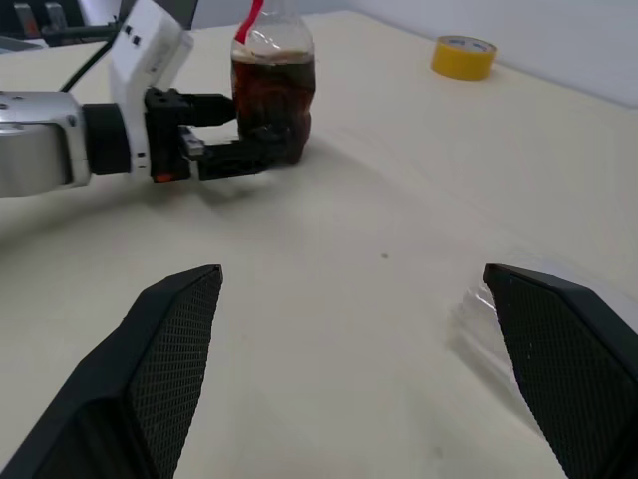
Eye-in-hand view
Of the spot at pixel 552,300 and the dark drink @ 274,100, nearest the camera position is the spot at pixel 552,300.
From the viewpoint, the spot at pixel 406,183 is farther than the spot at pixel 25,131 by approximately 12 centimeters.
The range from the camera to the spot at pixel 357,413 is 19 centimeters.
